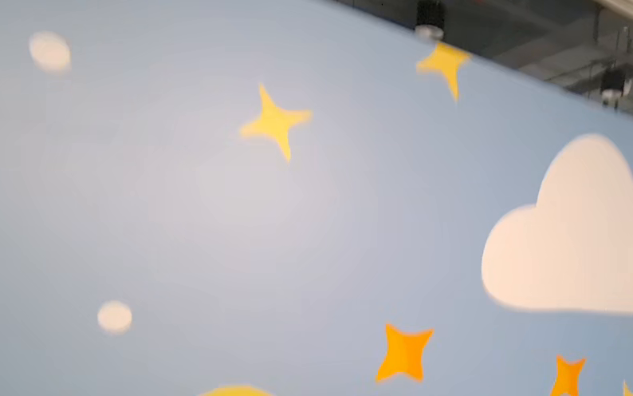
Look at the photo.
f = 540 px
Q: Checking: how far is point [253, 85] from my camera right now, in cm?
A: 47.9 cm
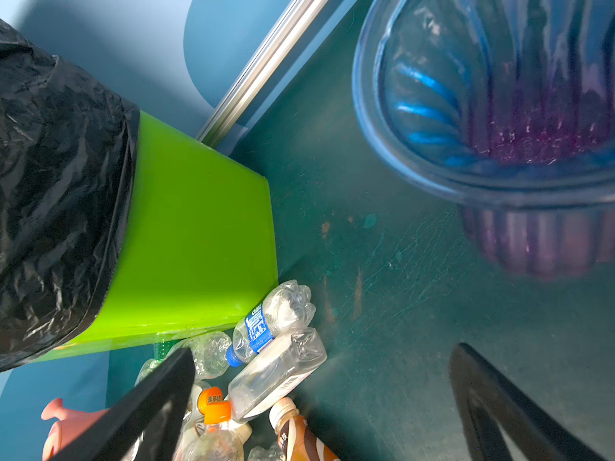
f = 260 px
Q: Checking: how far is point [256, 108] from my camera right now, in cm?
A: 51.4 cm
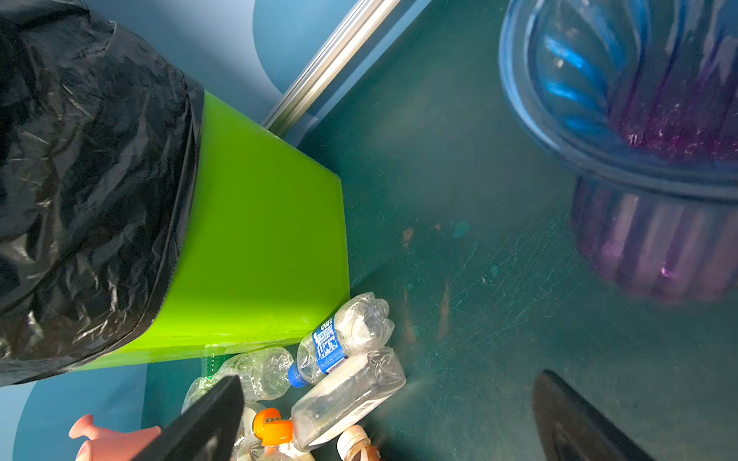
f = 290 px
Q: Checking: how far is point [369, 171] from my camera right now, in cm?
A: 43.3 cm
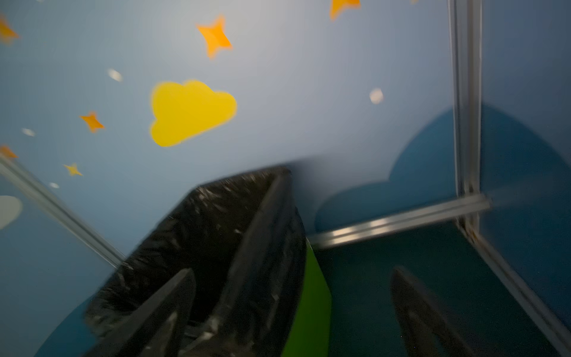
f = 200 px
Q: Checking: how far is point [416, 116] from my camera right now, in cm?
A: 45.9 cm
